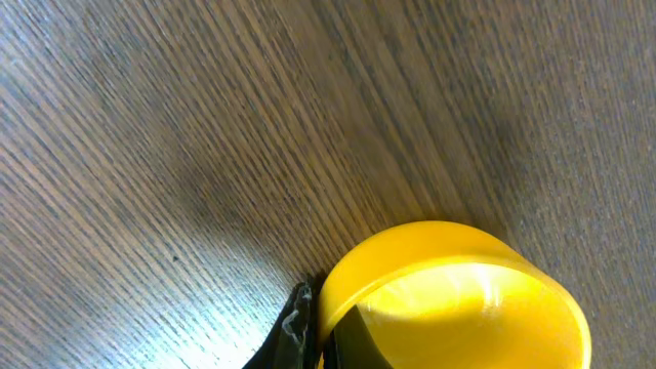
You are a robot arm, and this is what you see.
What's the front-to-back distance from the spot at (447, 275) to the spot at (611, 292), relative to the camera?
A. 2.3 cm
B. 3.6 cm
A. 2.3 cm
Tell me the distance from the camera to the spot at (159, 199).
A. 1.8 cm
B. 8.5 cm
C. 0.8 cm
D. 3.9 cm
B. 8.5 cm
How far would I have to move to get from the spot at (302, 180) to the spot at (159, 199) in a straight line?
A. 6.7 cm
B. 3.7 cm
B. 3.7 cm
